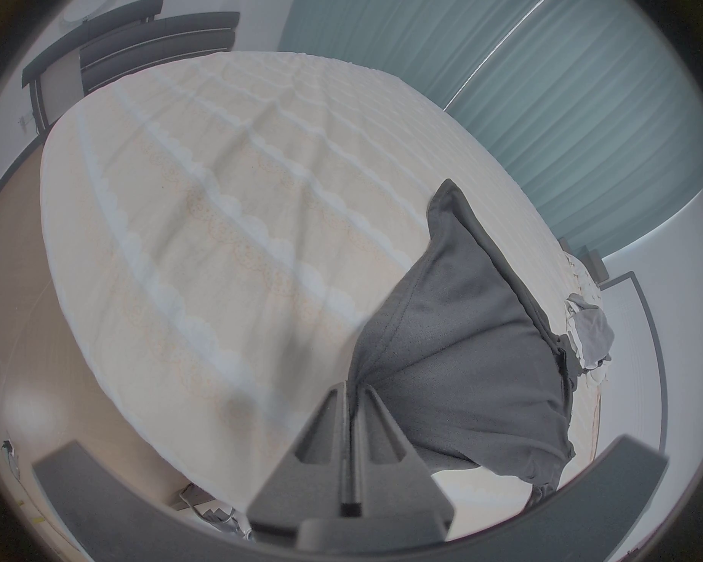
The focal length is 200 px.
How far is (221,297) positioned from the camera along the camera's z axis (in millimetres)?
106

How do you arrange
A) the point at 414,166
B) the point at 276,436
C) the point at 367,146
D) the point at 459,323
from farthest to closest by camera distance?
the point at 414,166 > the point at 367,146 > the point at 459,323 > the point at 276,436

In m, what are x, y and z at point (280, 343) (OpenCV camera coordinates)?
(-0.042, 0.037, 0.111)

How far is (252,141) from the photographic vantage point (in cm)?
16.2

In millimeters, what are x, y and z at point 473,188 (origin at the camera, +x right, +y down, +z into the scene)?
(269, -205, 371)

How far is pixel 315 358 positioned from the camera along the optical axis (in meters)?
0.12

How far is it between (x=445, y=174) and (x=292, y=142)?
0.28m

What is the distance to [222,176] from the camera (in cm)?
13.4

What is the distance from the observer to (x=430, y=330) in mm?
145

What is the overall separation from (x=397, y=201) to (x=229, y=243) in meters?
0.18

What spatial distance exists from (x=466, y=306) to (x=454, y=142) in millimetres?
611

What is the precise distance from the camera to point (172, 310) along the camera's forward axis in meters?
0.09

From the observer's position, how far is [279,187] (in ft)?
0.51

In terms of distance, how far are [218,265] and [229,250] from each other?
1.3cm

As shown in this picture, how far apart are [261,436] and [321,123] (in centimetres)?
33.2

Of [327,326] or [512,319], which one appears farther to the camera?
[512,319]

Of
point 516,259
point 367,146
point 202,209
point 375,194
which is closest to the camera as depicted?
point 202,209

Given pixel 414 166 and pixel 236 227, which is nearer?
pixel 236 227

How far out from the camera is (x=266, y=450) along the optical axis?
0.08m

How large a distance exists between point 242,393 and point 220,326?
0.04 m

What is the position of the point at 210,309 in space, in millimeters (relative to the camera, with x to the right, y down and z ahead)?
(-83, 17, 100)

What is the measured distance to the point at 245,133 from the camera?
16.3cm

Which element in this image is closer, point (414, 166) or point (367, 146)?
point (367, 146)
